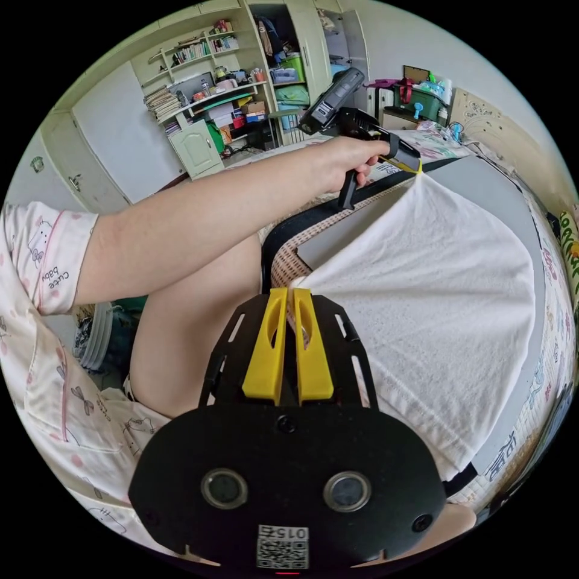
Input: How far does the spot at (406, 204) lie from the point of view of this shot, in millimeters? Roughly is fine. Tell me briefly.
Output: Roughly 267 mm.
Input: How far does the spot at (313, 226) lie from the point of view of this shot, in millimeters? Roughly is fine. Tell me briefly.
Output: Roughly 300 mm.
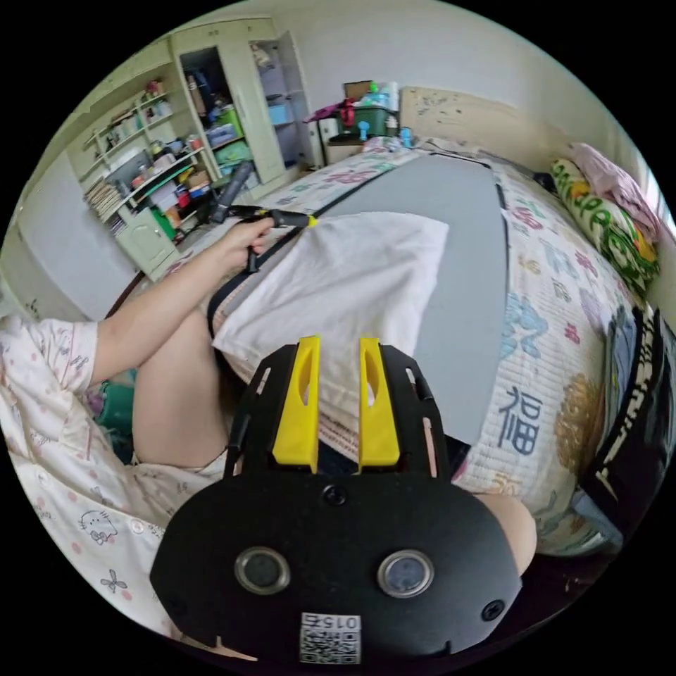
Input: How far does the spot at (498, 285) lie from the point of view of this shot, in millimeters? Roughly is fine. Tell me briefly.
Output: Roughly 345 mm.
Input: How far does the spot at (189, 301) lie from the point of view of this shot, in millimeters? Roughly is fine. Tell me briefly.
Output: Roughly 344 mm.
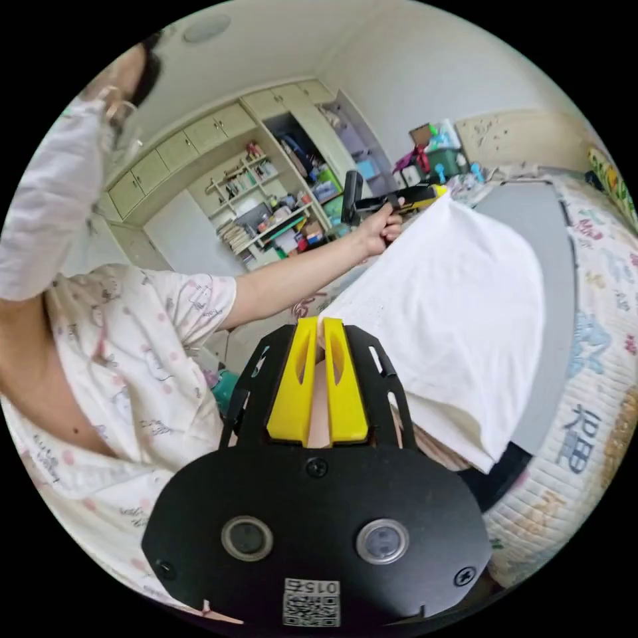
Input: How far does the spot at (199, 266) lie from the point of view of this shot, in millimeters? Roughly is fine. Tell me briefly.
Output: Roughly 3152 mm.
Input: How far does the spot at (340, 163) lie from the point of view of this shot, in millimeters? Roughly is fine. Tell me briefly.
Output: Roughly 2560 mm.
